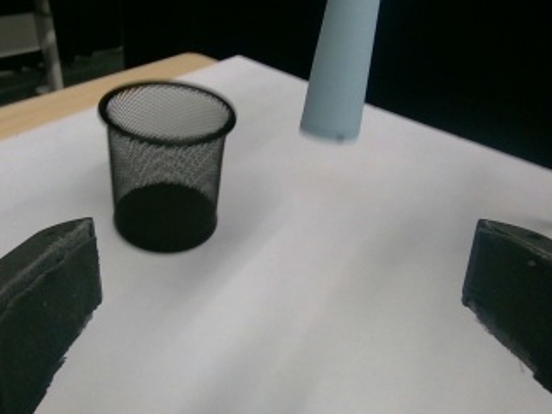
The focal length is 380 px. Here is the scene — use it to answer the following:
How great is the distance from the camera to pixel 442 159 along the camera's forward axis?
487 millimetres

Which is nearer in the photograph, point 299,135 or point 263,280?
point 263,280

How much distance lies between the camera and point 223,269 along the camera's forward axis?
0.908 feet

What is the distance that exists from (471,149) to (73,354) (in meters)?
0.525

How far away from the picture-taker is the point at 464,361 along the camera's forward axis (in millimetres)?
262

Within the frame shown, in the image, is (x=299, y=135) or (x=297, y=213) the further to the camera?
(x=299, y=135)

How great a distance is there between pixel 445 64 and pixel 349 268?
0.749m

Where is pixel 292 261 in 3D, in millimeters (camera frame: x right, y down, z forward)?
(12, 43, 298)

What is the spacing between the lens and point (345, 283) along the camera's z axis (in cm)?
29.3

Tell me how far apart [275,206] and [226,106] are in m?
0.115

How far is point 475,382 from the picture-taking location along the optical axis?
0.825 feet

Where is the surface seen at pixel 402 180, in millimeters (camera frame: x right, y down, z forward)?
(141, -30, 430)

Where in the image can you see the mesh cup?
(166, 163)

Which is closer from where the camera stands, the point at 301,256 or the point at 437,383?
the point at 437,383

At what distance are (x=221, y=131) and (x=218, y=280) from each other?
10.6 centimetres

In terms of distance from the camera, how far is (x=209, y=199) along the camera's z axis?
0.884 ft

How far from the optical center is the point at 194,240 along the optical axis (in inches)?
11.09

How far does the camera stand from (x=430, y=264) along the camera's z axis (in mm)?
330
